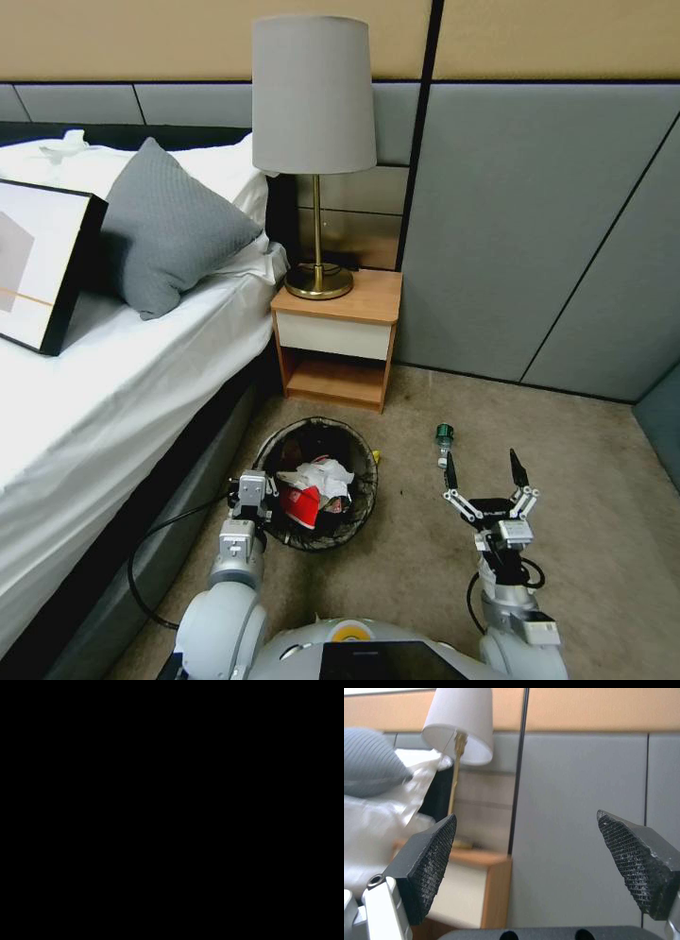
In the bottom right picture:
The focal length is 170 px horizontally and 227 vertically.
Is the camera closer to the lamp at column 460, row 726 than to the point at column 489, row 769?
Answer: Yes
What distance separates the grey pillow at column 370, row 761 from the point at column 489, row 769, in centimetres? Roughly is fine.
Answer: 45 cm
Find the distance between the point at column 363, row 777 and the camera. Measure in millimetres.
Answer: 535 mm
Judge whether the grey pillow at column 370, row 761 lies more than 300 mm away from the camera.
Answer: Yes
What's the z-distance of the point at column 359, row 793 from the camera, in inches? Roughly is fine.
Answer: 22 in
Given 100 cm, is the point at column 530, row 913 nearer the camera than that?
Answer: Yes
